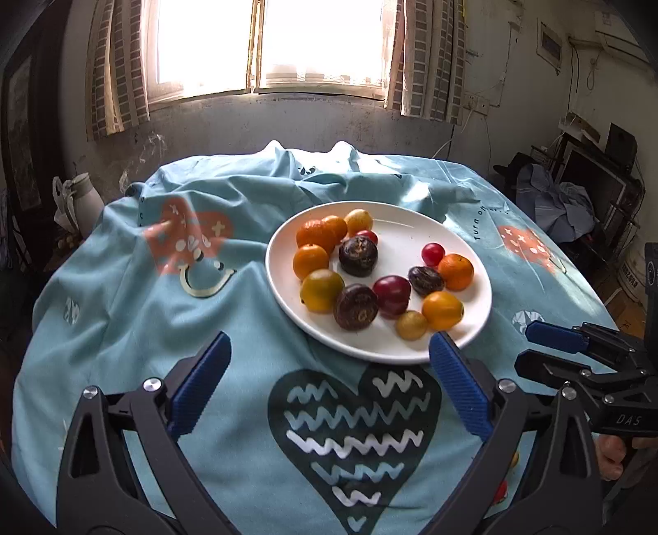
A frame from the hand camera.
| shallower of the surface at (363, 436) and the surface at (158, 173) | the surface at (363, 436) |
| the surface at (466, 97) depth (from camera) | 88 cm |
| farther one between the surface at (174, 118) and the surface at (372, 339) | the surface at (174, 118) |
